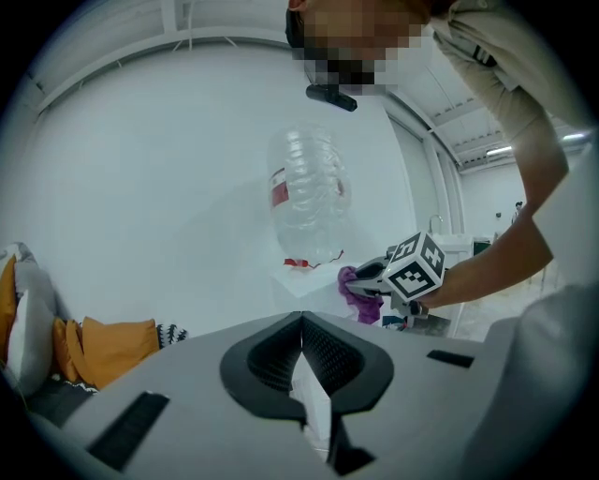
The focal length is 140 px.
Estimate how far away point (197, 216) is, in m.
0.54
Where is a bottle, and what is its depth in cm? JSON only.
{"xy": [308, 197], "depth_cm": 38.0}
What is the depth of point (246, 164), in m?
0.63
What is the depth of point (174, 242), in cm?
50.0
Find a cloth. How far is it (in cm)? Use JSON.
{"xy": [354, 298], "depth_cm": 31.2}
